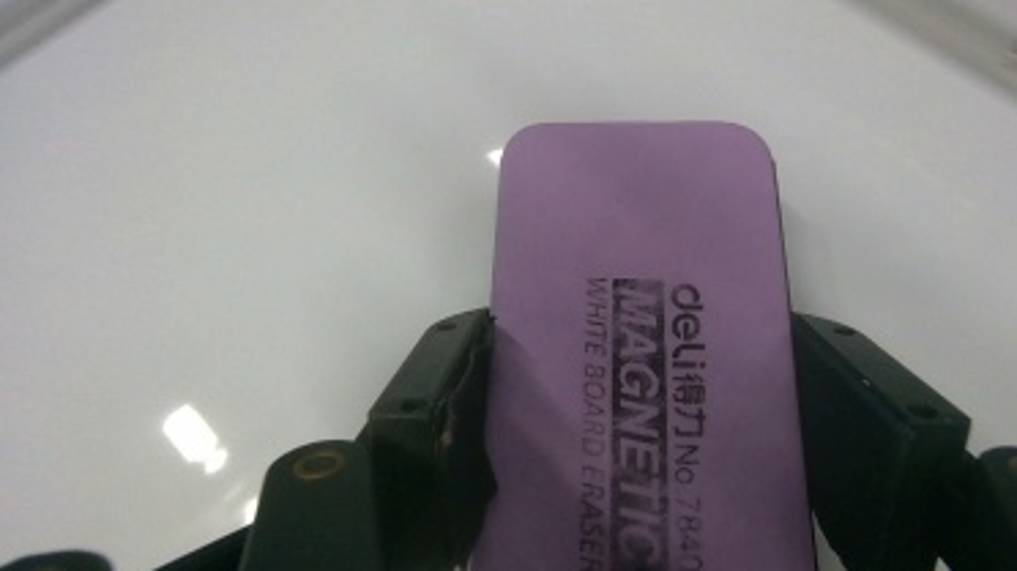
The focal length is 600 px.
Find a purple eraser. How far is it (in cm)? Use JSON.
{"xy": [646, 545], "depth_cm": 7.6}
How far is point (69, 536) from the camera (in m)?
0.118
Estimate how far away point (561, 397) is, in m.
0.082
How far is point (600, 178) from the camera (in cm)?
9.2
